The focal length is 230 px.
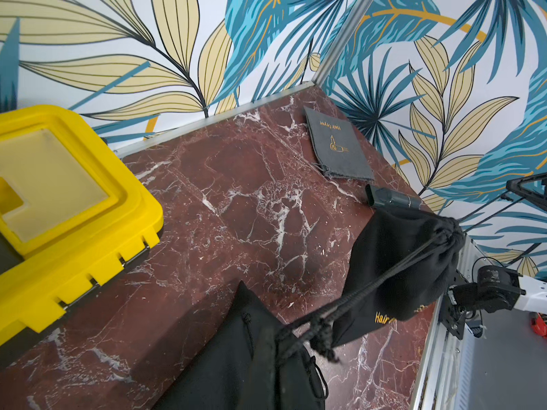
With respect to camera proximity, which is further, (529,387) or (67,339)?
(529,387)

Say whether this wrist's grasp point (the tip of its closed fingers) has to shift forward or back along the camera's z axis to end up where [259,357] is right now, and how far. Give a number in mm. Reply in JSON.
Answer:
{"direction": "back", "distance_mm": 21}

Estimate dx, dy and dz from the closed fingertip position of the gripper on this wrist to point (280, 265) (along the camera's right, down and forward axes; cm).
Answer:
(1.4, 6.7, 37.7)

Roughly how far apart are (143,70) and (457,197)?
97.8 cm

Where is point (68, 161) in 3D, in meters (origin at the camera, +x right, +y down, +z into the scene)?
(-0.200, -0.040, 0.226)

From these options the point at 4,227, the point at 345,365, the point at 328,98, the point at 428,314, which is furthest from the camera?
the point at 328,98

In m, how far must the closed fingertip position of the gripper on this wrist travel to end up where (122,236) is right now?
0.20

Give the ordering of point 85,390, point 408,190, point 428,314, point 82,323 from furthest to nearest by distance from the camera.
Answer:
point 408,190 → point 428,314 → point 82,323 → point 85,390

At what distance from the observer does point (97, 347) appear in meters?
0.31

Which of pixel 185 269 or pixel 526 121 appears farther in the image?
pixel 526 121

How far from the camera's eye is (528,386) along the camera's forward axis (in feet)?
1.98

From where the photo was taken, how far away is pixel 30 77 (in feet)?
0.93

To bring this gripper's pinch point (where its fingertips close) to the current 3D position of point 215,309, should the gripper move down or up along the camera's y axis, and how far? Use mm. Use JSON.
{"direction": "down", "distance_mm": 114}

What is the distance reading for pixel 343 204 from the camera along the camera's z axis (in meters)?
0.64

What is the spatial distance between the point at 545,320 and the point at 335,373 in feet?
2.82

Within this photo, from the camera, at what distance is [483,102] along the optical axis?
0.65 metres

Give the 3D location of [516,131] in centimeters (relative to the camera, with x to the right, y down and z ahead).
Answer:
(67.8, -19.3, 63.3)

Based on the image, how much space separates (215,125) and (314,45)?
1.406ft

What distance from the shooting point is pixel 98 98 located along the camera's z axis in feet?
1.18

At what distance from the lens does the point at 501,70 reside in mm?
601

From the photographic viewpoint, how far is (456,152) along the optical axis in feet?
2.44

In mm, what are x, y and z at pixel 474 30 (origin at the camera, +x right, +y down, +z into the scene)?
(530, -431, 600)

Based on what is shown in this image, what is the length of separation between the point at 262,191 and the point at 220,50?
0.942ft

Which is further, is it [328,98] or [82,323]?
[328,98]

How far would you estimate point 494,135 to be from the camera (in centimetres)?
66.6

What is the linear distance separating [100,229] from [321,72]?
907 millimetres

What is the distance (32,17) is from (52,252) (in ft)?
0.80
